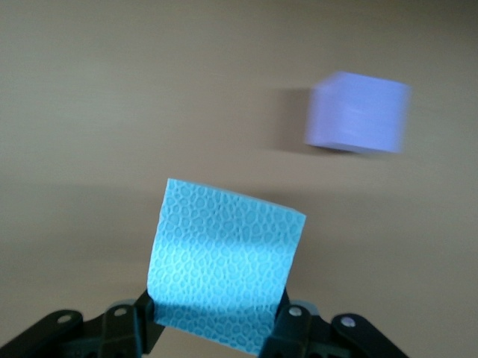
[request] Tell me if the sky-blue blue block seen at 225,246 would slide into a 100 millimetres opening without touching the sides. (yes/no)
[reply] yes
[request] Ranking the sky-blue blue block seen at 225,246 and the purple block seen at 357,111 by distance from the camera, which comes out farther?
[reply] purple block
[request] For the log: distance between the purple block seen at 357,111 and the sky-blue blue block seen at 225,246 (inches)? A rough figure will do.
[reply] 7
